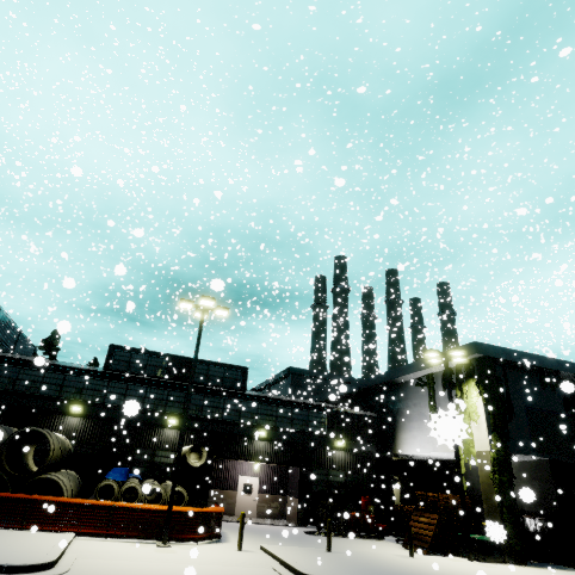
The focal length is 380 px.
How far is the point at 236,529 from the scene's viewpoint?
2069 cm

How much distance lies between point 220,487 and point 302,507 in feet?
18.6

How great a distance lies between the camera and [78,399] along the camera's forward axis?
2304cm

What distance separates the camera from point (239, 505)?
25.8 m

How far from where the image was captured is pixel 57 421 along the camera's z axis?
22.0m

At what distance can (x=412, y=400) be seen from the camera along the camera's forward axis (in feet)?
92.6

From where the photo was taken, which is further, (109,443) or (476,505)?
(476,505)

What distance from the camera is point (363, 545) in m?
20.2

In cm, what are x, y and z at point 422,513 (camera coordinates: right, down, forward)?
(713, 1219, 2116)

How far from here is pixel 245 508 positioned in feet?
84.9

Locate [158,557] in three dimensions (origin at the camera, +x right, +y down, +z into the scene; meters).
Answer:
(-4.41, 9.16, 12.54)

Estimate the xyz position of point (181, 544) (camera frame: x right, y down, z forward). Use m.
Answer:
(-4.28, 10.32, 14.93)

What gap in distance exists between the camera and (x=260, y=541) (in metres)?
17.9

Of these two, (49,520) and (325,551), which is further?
(325,551)

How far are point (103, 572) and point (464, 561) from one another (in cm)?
1601

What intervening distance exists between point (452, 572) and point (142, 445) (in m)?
17.4

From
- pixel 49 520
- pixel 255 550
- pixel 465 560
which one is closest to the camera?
pixel 49 520

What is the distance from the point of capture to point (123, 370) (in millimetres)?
27434

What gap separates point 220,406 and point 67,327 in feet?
77.7

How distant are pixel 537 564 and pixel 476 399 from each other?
7.94m

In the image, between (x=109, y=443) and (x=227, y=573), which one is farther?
(x=109, y=443)

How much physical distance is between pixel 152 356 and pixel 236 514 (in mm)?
12587

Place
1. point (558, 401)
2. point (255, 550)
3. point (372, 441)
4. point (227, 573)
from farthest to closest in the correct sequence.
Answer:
1. point (372, 441)
2. point (558, 401)
3. point (255, 550)
4. point (227, 573)
